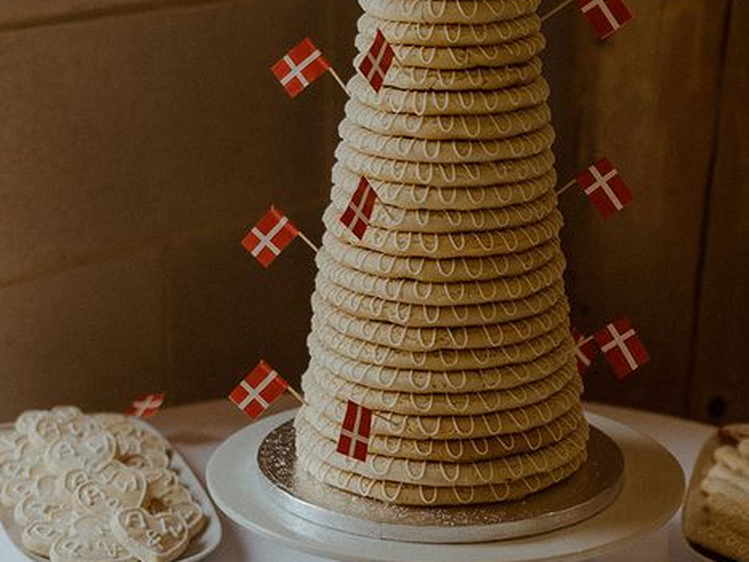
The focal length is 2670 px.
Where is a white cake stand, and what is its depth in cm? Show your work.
Pixel: (451, 561)
Opposite edges: (220, 509), (676, 509)
Size in pixels = 676 − 220 = 456 px
Real size ≈ 30.5 cm
Depth = focal length × real size ÷ size in pixels = 2670 × 30.5 ÷ 456 = 178.6 cm
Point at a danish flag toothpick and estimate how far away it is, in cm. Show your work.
Pixel: (273, 236)
Opposite edges: (244, 246), (297, 228)
Size in pixels = √((297 − 244)² + (246 − 228)²) = 56 px
Real size ≈ 3.7 cm
Depth = focal length × real size ÷ size in pixels = 2670 × 3.7 ÷ 56 = 176.4 cm
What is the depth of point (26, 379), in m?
2.331
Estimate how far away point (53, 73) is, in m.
2.279
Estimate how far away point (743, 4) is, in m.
2.395
